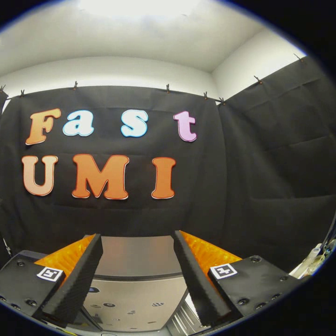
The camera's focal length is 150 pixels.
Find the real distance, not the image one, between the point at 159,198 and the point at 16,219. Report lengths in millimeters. 974 mm
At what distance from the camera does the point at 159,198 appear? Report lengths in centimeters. 84 cm
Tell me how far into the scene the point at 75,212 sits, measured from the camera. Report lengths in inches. 27 in
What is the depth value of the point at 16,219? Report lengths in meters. 0.56 m
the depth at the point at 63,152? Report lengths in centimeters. 75 cm
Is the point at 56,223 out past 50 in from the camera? no
